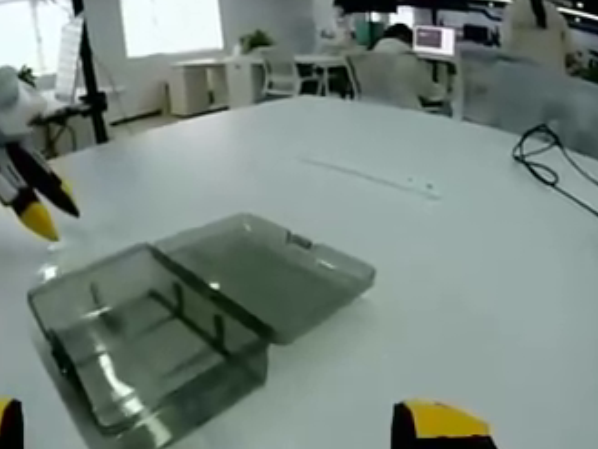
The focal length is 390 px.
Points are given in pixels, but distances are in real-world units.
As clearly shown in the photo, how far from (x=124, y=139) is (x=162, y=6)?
15.952 feet

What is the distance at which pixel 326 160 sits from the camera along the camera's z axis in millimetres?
655

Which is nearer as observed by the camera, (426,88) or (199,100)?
(426,88)

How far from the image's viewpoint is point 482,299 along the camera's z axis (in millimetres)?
320

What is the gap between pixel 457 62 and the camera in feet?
5.23

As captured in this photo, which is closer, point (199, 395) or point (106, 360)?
point (199, 395)

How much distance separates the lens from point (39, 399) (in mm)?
201

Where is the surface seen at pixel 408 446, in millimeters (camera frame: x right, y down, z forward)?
(33, 59, 90)

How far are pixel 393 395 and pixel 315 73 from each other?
12.348ft

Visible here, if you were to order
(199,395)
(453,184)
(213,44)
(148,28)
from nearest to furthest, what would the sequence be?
1. (199,395)
2. (453,184)
3. (148,28)
4. (213,44)

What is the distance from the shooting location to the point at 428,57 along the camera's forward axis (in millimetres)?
2492

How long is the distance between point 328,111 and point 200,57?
4.83 m

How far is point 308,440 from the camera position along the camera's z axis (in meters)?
0.20

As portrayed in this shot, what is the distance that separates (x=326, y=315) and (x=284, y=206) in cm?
25.1

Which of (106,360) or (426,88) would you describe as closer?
(106,360)

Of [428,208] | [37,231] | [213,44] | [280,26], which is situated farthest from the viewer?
[280,26]

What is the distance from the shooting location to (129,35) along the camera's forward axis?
170.97 inches

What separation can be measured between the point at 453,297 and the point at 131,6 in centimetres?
546.0

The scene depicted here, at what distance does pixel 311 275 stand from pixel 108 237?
25.4 centimetres

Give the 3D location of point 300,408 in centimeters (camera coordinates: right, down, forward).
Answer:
(0.6, 11.4, 22.3)

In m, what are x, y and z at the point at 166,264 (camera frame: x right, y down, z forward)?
(-0.108, 0.033, 0.299)

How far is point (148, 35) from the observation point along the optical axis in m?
4.52

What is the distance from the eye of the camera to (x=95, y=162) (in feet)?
2.29
